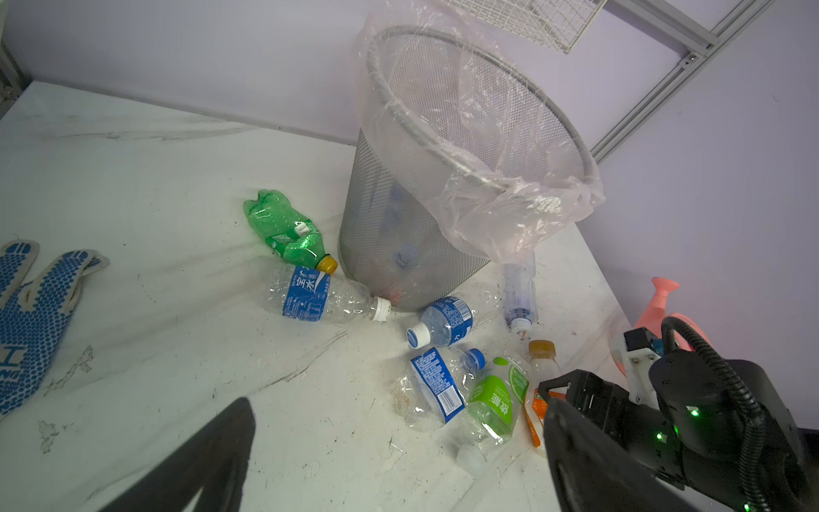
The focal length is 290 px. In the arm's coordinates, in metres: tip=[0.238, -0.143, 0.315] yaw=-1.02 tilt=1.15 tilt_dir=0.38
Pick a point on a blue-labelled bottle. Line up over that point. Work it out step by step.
Blue-labelled bottle: pixel (310, 295)
Going straight down, the gripper lands at: (301, 469)
Offset right in the picture ≈ -0.029 m (measured in the arm's xy plane; from this camera angle, the point appears right of the landing spot)
Offset up in the picture ≈ 0.162 m
Picture right, in the arm's axes = (cos(yaw), sin(yaw)) = (cos(-1.02), sin(-1.02)) = (0.523, -0.852)
Picture up, in the arm's axes = (-sin(yaw), cos(yaw)) = (0.852, 0.523)
Move = offset right * picture right + offset up * picture up = -0.029 * (0.523, -0.852) + 0.162 * (0.852, 0.523) = (0.123, 0.109) m
Goal = tip + move = (0.238, -0.143) + (0.123, 0.109) = (0.361, -0.034) m
Distance to move = sqrt(0.123^2 + 0.109^2) = 0.164 m
Lined up before moving (within 0.02 m)? 0.164 >= 0.02, so no
